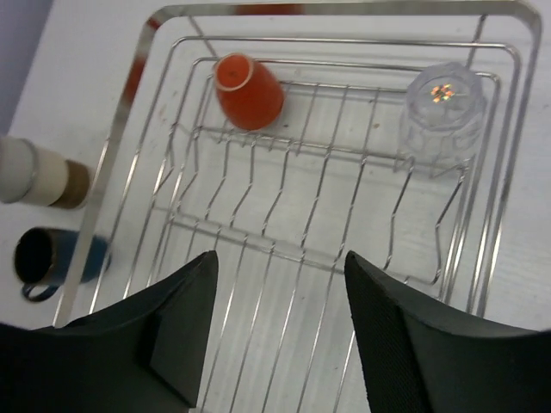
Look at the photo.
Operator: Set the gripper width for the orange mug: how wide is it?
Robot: 0.058 m.
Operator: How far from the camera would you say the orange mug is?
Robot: 0.297 m.
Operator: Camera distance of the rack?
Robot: 0.341 m.
